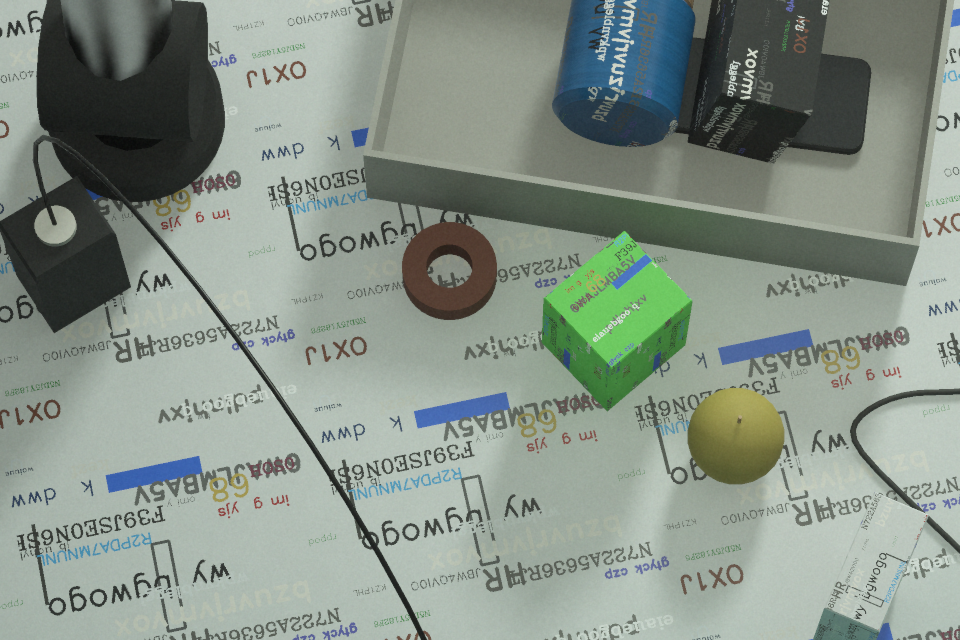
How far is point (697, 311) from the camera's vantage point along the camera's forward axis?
7.402ft

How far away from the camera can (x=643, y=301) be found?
7.105 feet

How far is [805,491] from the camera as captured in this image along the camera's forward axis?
2210 mm

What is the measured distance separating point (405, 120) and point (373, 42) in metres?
0.066

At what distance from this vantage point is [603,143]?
2.288m

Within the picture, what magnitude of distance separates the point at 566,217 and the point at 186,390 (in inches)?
11.30

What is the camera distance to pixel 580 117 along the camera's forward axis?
7.395 ft

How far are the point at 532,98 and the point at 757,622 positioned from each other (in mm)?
409

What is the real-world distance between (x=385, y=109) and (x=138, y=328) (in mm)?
228

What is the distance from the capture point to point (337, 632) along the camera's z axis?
2177 mm

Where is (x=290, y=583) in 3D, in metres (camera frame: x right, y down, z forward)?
(-0.127, 0.177, 2.189)

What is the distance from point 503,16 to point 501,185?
166 mm

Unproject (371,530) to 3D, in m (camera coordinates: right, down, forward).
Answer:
(-0.073, 0.142, 2.202)

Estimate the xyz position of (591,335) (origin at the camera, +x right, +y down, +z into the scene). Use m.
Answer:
(0.074, 0.010, 2.157)

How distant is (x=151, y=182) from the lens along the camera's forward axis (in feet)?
7.403

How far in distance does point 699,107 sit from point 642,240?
10.0cm

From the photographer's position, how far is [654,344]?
218.2 cm

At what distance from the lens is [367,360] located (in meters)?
2.244
